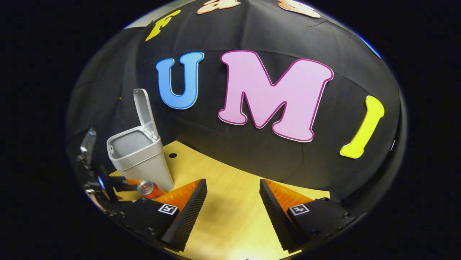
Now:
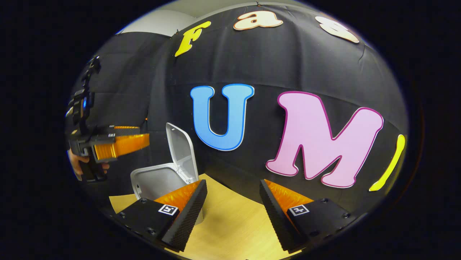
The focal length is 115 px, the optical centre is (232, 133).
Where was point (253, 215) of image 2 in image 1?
[222, 174]
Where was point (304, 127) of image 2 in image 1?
[244, 77]
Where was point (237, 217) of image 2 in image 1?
[207, 177]
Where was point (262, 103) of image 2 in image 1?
[212, 65]
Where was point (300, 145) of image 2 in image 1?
[243, 92]
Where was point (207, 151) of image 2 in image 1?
[172, 114]
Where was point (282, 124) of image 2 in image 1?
[225, 77]
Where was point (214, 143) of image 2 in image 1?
[175, 103]
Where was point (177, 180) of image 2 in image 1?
[145, 139]
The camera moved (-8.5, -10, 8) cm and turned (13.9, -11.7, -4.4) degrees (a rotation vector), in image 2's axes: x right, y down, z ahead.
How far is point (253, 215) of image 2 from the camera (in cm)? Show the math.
Match in image 1: (222, 174)
Lens distortion: too large to triangulate
Depth by eye ≈ 49.4 cm
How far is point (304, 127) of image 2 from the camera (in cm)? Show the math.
Match in image 1: (244, 77)
Lens distortion: too large to triangulate
Depth by eye ≈ 29.2 cm
